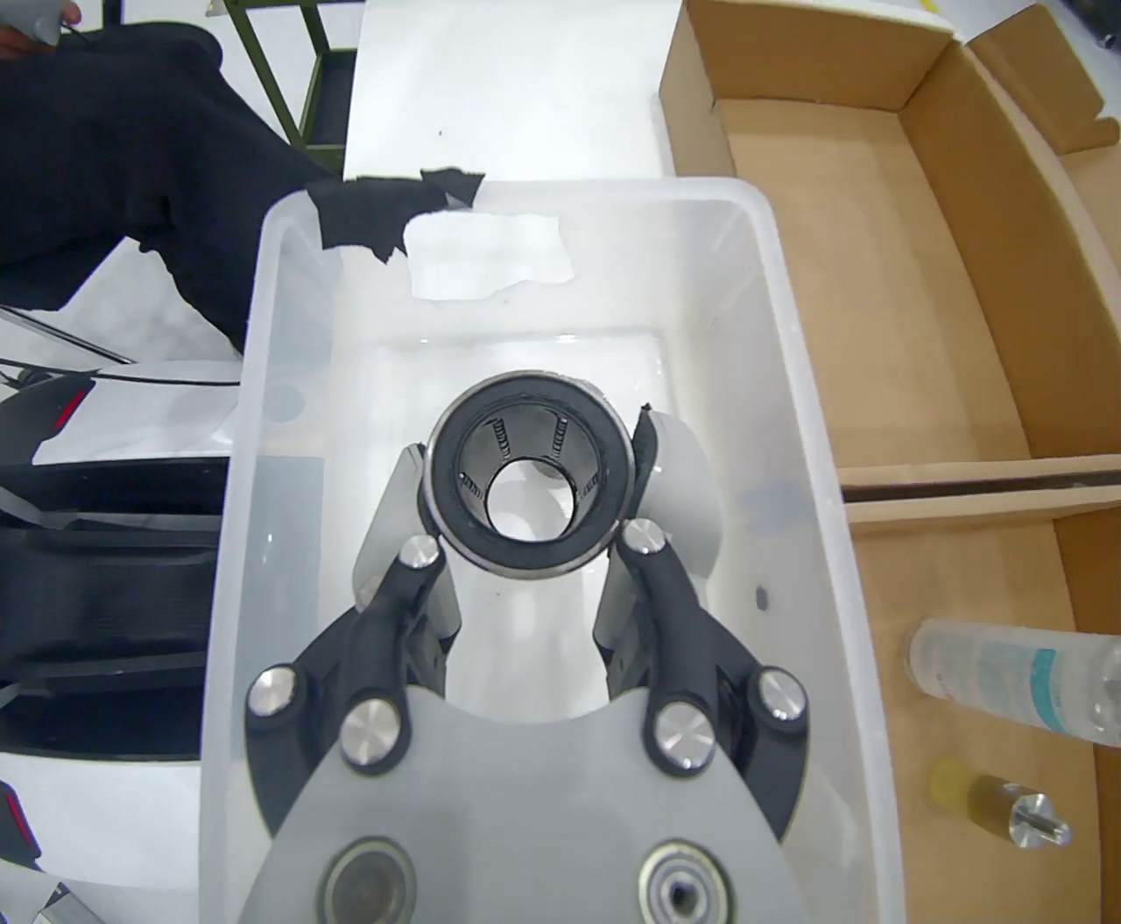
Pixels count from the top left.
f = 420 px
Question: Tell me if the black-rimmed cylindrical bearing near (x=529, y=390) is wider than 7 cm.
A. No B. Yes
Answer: A

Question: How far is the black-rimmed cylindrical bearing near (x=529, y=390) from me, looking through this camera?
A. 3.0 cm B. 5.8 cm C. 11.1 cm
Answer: C

